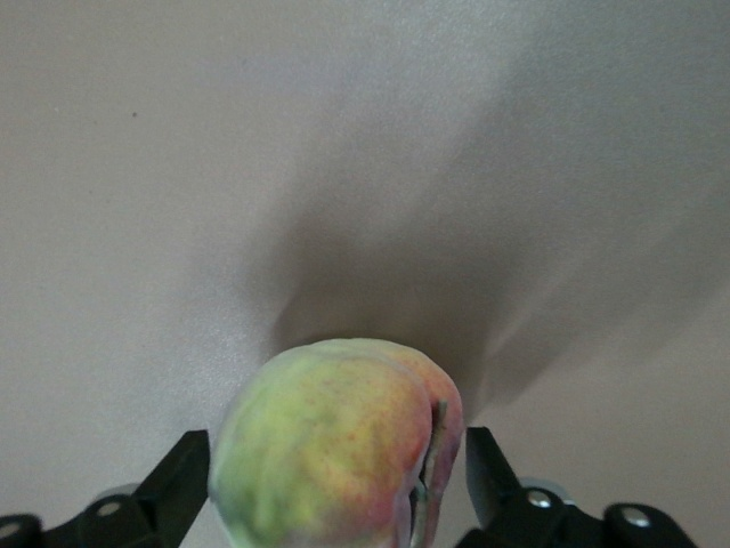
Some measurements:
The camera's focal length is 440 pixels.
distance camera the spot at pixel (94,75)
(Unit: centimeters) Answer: 15.2 cm.
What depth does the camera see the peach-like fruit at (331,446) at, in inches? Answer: 4.1 in.
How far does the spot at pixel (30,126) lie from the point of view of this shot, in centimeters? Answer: 15.8 cm.
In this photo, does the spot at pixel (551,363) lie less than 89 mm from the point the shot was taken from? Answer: No.
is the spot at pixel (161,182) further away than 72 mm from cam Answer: Yes.
